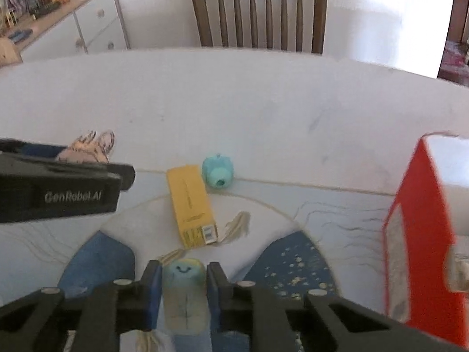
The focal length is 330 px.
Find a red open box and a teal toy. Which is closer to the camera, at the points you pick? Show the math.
Red open box: at (423, 240), depth: about 17.5 cm
Teal toy: at (218, 169), depth: about 32.2 cm
Compare the depths: 17.5 < 32.2
Closer: red open box
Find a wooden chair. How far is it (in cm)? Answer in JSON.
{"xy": [259, 9], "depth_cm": 99.5}
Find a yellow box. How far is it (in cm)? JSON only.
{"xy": [191, 205], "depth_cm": 28.1}
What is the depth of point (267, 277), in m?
0.26
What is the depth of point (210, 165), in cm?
32.7
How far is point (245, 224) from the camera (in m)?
0.30
